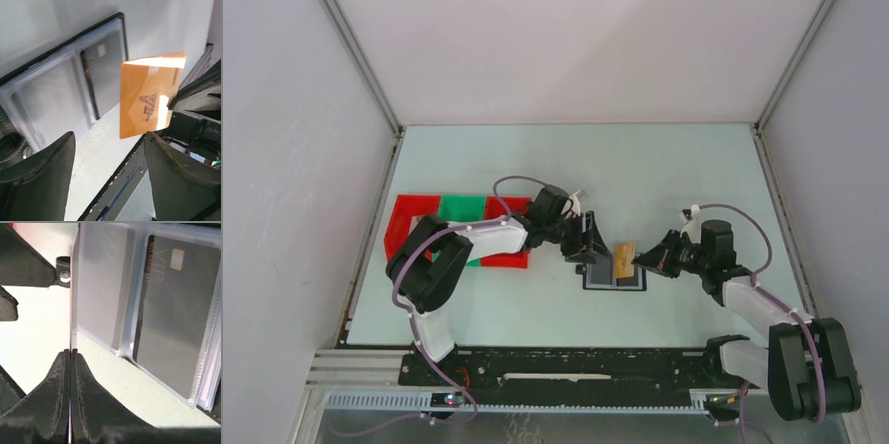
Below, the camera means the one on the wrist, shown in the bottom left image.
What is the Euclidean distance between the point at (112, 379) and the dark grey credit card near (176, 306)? about 103 mm
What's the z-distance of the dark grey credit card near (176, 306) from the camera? about 186 mm
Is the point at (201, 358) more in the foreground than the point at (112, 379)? yes
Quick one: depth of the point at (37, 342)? about 369 mm
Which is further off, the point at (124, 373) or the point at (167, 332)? the point at (124, 373)
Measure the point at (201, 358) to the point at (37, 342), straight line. about 233 mm
